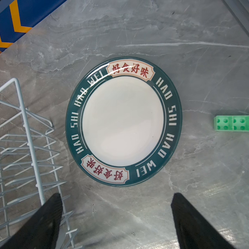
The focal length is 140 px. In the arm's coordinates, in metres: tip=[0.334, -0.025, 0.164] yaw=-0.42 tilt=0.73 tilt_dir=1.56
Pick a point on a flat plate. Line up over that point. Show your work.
Flat plate: pixel (123, 120)
Spot straight below the gripper: (144, 172)
Error right in the picture: about -0.038 m
Error up in the picture: about 0.078 m
Picture right, in the arm's axes = (cos(yaw), sin(yaw)) = (cos(-0.42), sin(-0.42)) = (0.913, -0.408)
Picture up, in the arm's axes = (-sin(yaw), cos(yaw)) = (0.408, 0.913)
Move = error right * picture right + error up * picture up = -0.038 * (0.913, -0.408) + 0.078 * (0.408, 0.913) = (-0.003, 0.087) m
New position = tip + move = (0.334, -0.025) + (-0.003, 0.087) = (0.331, 0.062) m
Length of the move = sqrt((-0.003)^2 + 0.087^2) = 0.087 m
Lined up already (within 0.02 m)? 0.087 >= 0.02, so no
